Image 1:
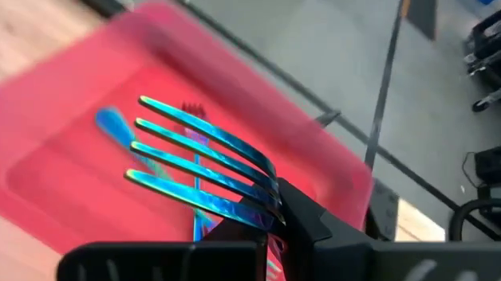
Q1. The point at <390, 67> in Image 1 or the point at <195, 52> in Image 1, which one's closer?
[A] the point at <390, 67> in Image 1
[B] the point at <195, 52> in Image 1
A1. B

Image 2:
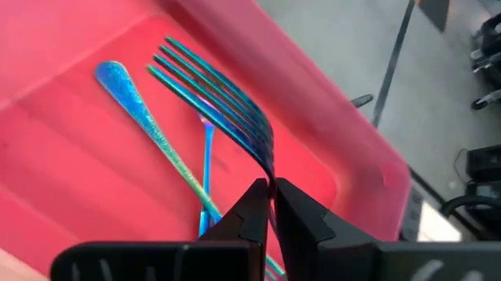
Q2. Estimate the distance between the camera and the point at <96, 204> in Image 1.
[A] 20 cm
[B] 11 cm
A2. A

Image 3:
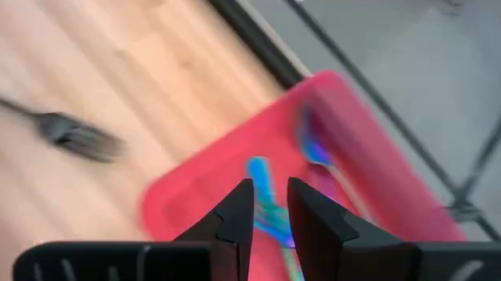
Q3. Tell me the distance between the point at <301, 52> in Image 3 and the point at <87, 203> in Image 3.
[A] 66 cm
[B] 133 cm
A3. B

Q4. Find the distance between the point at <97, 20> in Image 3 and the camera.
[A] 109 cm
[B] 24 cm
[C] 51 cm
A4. B

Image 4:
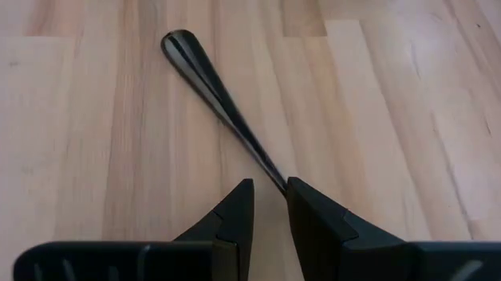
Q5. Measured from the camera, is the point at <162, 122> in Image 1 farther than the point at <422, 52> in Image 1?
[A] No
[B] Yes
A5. A

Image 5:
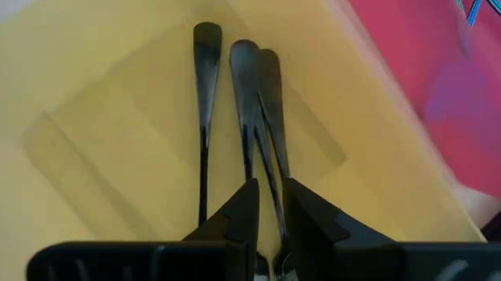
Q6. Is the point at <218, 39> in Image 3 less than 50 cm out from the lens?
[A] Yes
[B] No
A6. A

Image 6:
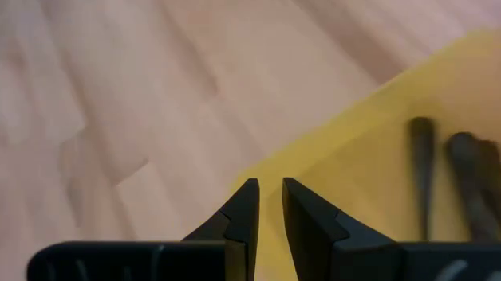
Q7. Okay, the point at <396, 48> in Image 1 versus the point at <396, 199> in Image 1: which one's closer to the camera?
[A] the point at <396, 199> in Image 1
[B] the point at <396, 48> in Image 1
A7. A

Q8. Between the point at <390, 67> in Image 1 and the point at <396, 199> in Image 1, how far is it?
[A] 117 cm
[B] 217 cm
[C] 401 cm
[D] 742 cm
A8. B

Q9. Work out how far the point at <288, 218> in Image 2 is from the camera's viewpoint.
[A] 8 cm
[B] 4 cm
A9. A

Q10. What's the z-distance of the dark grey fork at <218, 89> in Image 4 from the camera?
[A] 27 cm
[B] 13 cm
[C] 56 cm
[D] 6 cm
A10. B

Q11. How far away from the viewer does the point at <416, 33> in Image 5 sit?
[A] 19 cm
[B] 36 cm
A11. A

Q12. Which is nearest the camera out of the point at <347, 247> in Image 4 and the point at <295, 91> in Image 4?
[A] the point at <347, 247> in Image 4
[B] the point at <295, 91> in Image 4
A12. A

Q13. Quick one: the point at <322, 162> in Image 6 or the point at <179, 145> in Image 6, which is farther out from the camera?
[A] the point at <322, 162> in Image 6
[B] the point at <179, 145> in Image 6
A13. B

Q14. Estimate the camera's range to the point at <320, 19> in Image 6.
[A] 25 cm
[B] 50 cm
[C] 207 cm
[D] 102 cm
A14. A

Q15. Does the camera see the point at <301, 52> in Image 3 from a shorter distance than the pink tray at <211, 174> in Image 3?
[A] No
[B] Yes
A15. A

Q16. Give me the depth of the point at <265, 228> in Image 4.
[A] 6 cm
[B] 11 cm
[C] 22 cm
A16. B

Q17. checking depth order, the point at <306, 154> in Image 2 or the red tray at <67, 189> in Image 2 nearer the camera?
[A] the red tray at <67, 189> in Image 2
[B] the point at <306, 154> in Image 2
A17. A

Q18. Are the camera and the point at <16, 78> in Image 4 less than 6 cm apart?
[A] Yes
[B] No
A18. B

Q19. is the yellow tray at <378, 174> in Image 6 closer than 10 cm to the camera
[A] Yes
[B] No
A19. B

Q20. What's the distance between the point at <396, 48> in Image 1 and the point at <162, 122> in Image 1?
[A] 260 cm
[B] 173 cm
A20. A

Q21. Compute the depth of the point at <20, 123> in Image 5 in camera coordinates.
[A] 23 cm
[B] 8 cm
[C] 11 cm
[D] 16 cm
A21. D

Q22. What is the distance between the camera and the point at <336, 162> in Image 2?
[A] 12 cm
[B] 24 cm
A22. B

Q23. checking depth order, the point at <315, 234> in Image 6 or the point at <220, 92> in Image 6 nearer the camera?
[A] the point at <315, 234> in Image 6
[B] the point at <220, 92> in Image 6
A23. A

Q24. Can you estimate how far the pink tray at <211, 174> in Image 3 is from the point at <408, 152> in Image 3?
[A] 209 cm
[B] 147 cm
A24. B

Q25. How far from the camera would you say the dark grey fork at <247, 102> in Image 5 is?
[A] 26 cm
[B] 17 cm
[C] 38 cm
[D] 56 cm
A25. B

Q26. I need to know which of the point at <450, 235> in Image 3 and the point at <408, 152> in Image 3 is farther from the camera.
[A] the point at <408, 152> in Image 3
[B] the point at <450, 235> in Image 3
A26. A

